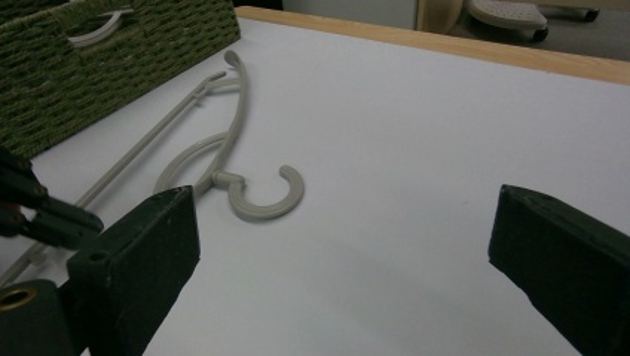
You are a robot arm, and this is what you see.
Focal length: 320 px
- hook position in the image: 260,211
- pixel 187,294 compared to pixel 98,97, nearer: Pixel 187,294.
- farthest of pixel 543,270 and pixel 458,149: Pixel 458,149.
